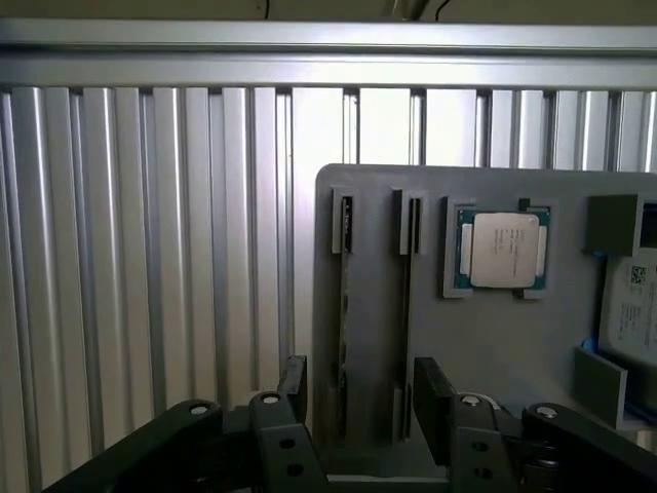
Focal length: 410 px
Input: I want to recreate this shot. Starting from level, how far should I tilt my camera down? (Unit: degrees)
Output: 85°
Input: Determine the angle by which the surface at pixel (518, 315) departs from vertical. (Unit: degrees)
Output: 90°
